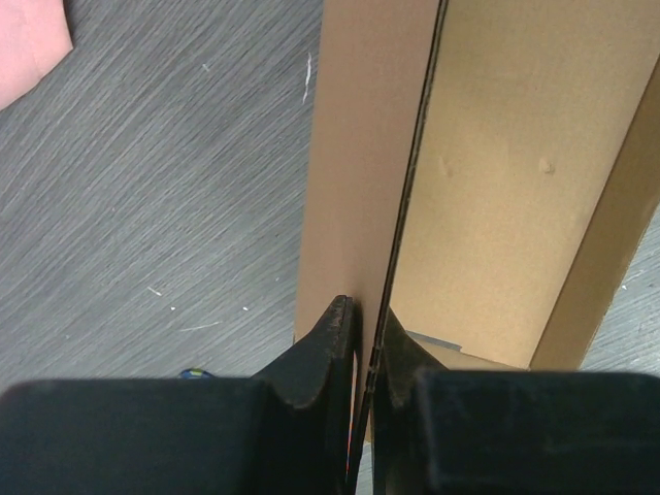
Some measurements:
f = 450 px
For this image, determine the depth of the spot at (628, 326).
About 25.7 cm.
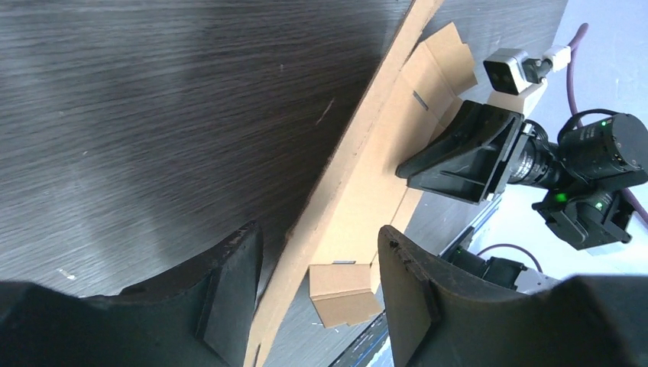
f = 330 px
For this image, determine the depth of the spot at (236, 107).
About 19.5 cm.
